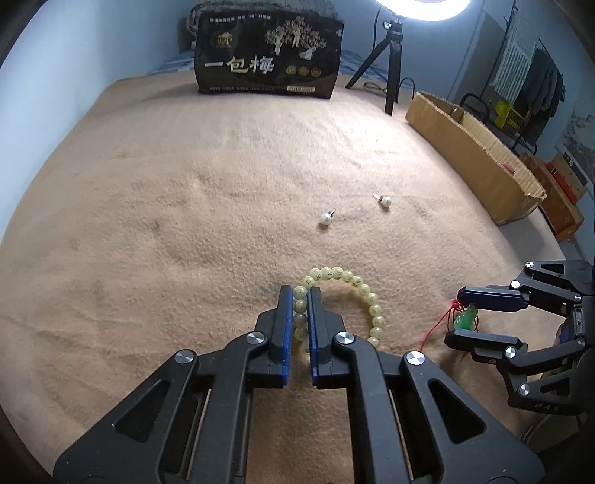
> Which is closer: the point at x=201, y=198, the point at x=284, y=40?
the point at x=201, y=198
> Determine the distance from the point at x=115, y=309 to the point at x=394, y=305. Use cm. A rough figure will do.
18 cm
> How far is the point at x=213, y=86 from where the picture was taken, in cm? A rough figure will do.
30 cm
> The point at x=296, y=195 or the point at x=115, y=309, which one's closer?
the point at x=115, y=309
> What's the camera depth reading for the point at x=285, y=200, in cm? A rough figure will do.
18 cm
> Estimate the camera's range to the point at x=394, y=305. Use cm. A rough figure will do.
14 cm
